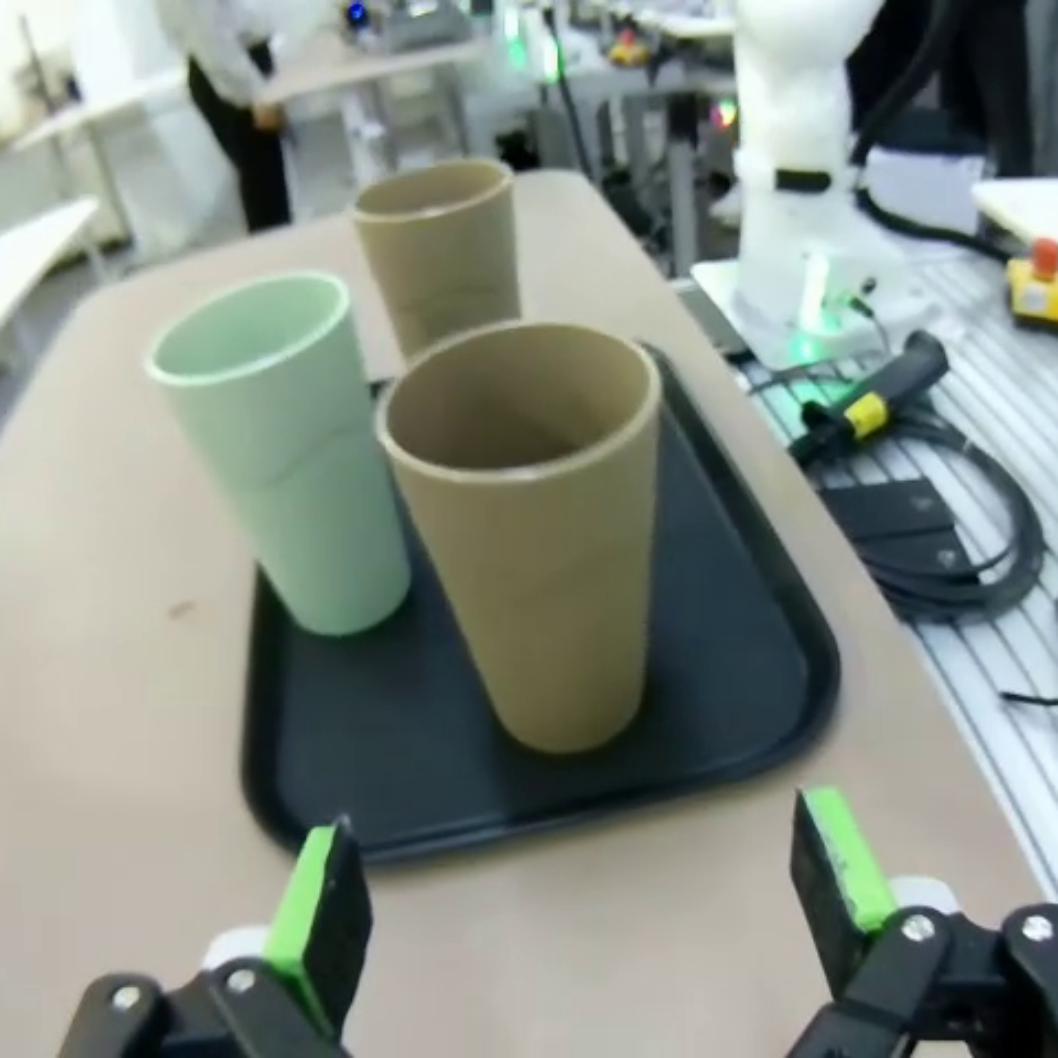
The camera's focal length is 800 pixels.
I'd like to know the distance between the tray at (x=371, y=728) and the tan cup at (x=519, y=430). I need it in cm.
15.1 centimetres
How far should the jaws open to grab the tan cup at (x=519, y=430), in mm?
72 millimetres
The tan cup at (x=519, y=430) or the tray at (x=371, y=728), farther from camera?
the tray
